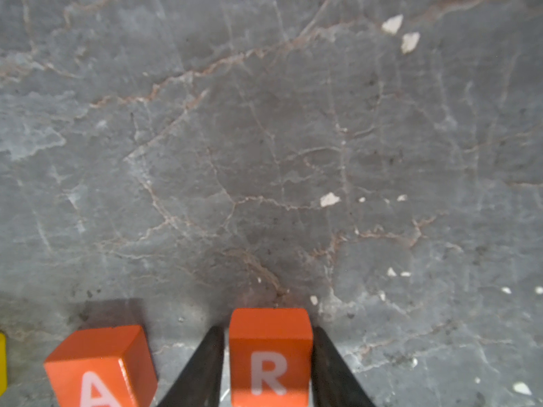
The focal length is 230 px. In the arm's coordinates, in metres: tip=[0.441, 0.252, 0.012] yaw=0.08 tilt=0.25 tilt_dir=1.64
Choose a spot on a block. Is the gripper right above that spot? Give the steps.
Block: at (271, 334)
Spot straight below the gripper: (271, 336)
Error right in the image ≈ 0.000 m
Error up in the image ≈ 0.012 m
Image right, in the arm's axes = (cos(yaw), sin(yaw)) = (cos(0.08), sin(0.08)) = (0.997, 0.080)
Image up, in the arm's axes = (-sin(yaw), cos(yaw)) = (-0.080, 0.997)
Move = error right · image right + error up · image up = 0.000 · (0.997, 0.080) + 0.012 · (-0.080, 0.997) = (-0.001, 0.012) m
New position = tip + move = (0.441, 0.252) + (-0.001, 0.012) = (0.440, 0.264) m
Length of the move = √((-0.001)² + 0.012²) = 0.012 m
Lined up (within 0.02 m)? 0.012 < 0.02, so yes
